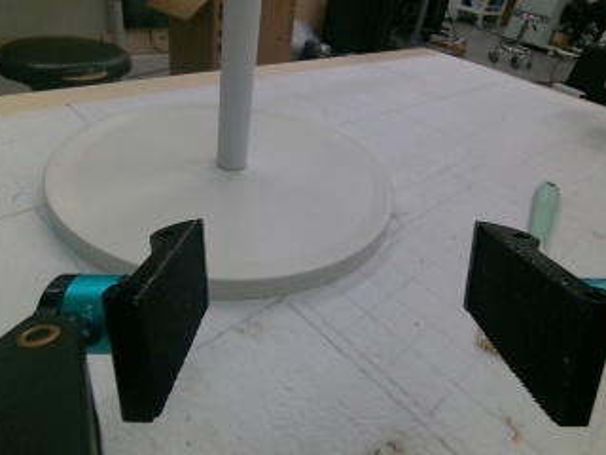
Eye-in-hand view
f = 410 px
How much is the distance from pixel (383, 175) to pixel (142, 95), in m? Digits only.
0.226
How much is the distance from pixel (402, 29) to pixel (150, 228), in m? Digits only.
4.016
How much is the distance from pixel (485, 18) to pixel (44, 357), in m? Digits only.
6.320
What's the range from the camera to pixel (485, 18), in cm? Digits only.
525.5
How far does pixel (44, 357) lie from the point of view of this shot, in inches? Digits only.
2.3
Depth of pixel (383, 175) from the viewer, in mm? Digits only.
280
